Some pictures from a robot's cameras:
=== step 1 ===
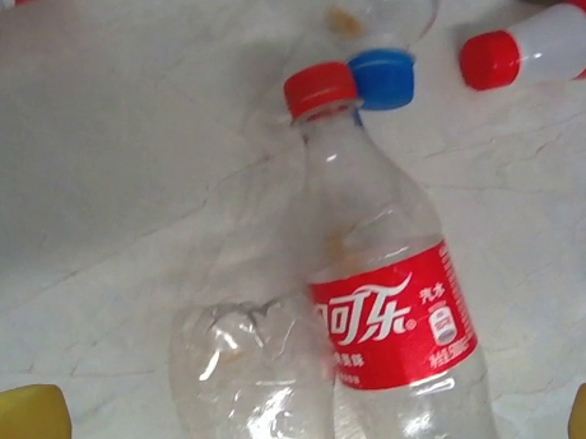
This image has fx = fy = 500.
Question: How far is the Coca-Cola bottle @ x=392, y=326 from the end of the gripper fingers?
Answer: The Coca-Cola bottle @ x=392, y=326 is 4.3 in away.

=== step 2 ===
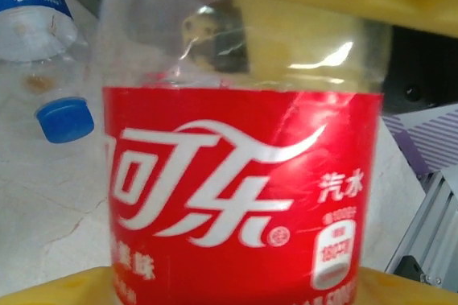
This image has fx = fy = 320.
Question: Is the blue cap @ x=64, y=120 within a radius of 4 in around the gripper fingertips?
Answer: no

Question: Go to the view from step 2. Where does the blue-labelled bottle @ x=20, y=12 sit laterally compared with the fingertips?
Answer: Approximately 4.6 in to the left.

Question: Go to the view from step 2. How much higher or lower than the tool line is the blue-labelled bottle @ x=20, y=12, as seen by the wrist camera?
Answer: 2.9 in up in the tool frame.

